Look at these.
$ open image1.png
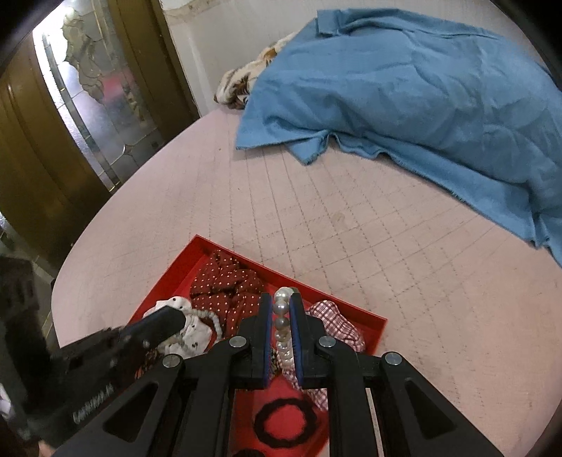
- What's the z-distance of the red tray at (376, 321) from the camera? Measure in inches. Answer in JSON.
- {"result_in": 6.9}
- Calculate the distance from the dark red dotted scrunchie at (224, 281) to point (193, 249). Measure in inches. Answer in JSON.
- {"result_in": 3.0}
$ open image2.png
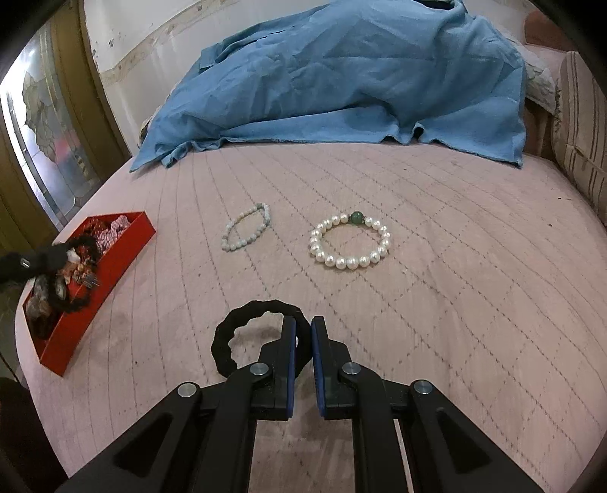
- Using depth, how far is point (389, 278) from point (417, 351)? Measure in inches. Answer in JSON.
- {"result_in": 2.4}
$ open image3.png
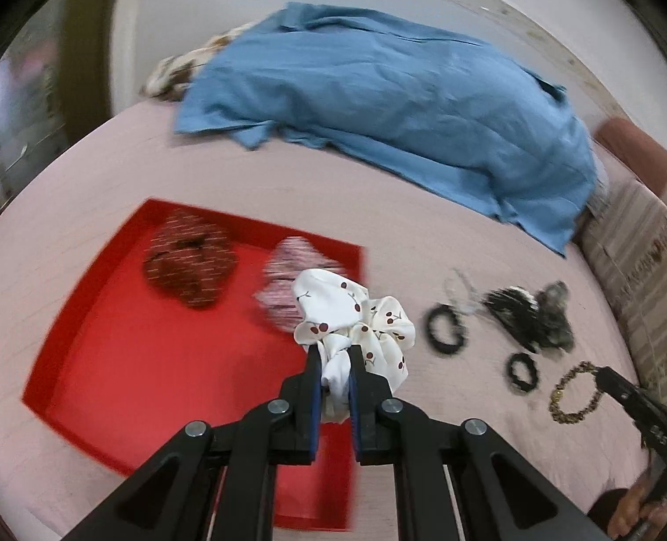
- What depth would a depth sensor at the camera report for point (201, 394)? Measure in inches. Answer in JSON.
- {"result_in": 6.3}
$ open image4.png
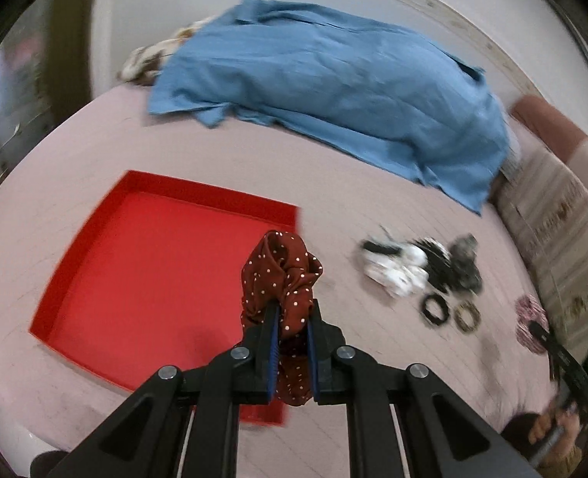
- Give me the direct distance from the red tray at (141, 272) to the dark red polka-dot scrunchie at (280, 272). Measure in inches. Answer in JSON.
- {"result_in": 6.9}
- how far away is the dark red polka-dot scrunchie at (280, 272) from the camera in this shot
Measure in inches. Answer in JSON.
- {"result_in": 4.6}
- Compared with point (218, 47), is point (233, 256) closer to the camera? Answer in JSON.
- {"result": true}
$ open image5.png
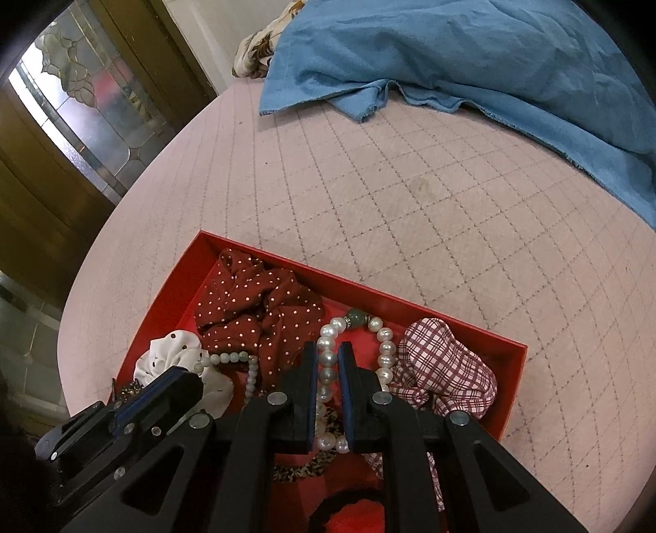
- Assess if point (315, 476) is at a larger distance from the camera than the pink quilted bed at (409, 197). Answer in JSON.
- {"result": false}
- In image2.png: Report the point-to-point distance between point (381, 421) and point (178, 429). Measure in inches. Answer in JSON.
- {"result_in": 2.2}
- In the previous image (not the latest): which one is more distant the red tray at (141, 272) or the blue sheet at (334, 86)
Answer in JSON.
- {"result": "blue sheet"}
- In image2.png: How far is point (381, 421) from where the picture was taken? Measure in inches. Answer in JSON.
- {"result_in": 2.0}
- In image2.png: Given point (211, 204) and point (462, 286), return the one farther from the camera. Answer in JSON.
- {"result": "point (211, 204)"}
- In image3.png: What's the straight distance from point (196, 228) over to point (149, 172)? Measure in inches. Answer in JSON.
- {"result_in": 8.4}
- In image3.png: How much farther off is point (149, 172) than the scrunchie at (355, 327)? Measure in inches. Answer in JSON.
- {"result_in": 7.9}
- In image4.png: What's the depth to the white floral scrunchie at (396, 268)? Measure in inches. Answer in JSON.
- {"result_in": 10.9}
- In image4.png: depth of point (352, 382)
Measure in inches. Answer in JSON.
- {"result_in": 2.6}
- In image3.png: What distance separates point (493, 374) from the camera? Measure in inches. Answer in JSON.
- {"result_in": 9.3}
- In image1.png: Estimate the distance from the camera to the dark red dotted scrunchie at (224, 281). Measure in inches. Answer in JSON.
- {"result_in": 8.4}
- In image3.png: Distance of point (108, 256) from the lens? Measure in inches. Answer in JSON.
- {"result_in": 7.1}
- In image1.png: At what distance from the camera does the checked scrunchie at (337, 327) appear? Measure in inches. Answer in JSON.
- {"result_in": 6.7}
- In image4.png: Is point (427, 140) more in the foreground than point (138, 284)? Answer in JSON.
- {"result": false}
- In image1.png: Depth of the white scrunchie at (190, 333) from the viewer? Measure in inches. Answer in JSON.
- {"result_in": 7.2}
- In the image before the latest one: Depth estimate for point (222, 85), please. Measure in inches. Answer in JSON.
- {"result_in": 17.3}
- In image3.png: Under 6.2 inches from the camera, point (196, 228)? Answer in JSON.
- {"result": false}
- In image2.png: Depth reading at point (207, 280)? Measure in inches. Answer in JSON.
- {"result_in": 7.7}
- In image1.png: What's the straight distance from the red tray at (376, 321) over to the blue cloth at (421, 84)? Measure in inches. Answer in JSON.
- {"result_in": 15.3}
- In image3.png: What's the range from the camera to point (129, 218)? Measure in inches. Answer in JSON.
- {"result_in": 8.1}
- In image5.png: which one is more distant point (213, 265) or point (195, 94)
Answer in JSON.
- {"result": "point (195, 94)"}
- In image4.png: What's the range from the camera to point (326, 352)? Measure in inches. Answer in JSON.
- {"result_in": 3.1}
